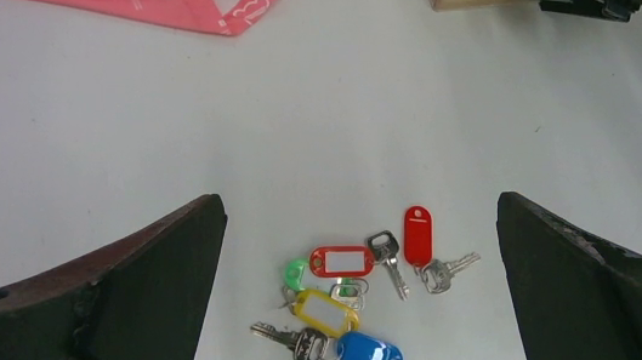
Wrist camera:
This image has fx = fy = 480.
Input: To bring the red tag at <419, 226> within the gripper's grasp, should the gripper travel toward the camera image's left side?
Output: No.
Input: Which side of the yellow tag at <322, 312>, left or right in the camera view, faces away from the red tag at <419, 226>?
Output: Left.
